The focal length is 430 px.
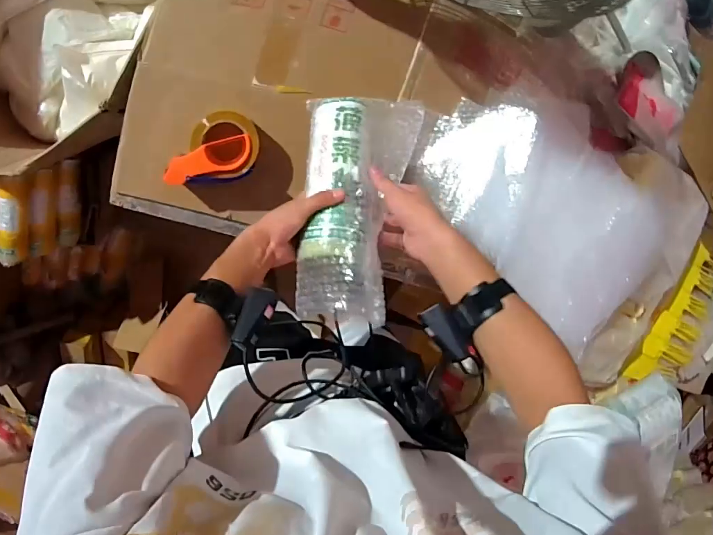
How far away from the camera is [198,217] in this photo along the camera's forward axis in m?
0.721

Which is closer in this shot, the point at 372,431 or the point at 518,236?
the point at 372,431

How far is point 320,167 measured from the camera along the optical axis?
0.561 metres

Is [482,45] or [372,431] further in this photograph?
[482,45]

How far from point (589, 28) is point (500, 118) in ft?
1.063

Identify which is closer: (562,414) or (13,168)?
(562,414)

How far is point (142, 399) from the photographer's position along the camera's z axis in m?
0.327

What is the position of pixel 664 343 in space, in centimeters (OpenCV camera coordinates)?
(90.6, 20.3, 99.9)

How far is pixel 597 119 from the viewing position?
0.719 m

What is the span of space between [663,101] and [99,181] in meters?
1.401

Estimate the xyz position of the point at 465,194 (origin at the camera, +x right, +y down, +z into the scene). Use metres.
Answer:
(0.188, -0.126, 0.715)

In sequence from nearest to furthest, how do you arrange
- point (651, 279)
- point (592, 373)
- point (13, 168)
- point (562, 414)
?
1. point (562, 414)
2. point (13, 168)
3. point (651, 279)
4. point (592, 373)

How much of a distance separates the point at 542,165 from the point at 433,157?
0.192 m

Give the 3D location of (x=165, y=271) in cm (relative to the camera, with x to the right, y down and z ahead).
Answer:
(-62.3, 0.6, 129.9)

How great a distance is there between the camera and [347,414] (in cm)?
42.7

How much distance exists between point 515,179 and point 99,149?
3.198ft

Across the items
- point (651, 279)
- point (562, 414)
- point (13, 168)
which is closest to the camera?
point (562, 414)

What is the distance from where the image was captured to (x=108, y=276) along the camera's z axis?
135.4 cm

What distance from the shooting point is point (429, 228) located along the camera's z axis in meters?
0.490

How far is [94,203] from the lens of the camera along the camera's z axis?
39.01 inches

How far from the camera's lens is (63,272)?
118.5 centimetres

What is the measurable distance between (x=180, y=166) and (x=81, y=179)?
1.698 feet

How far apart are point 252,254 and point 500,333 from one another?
0.298 metres
